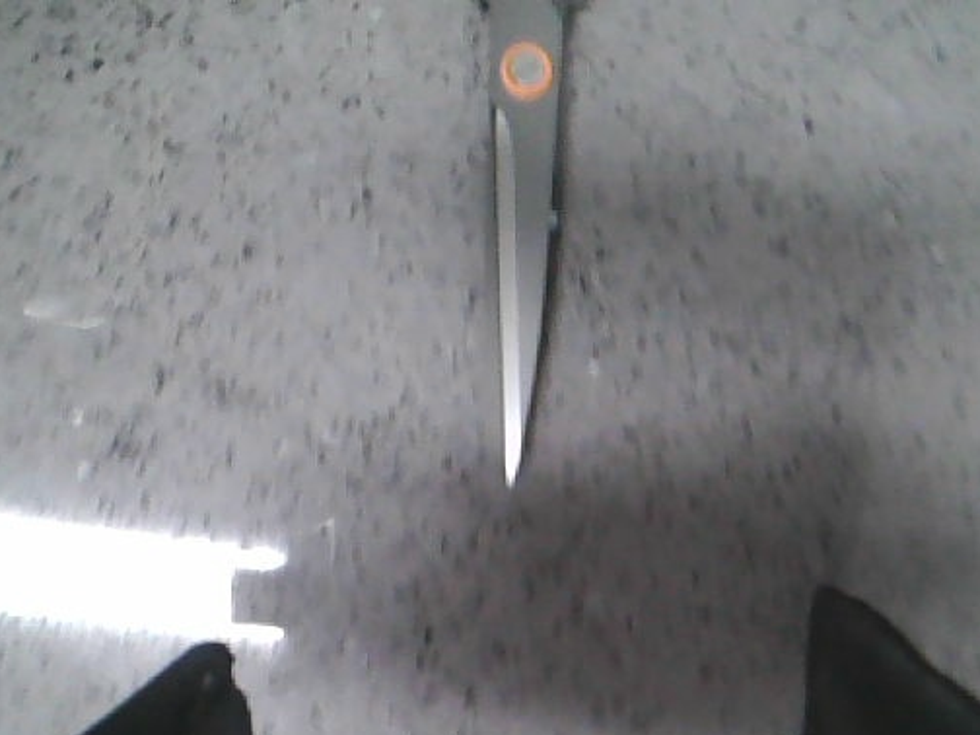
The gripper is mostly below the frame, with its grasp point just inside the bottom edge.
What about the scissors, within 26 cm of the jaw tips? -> Yep
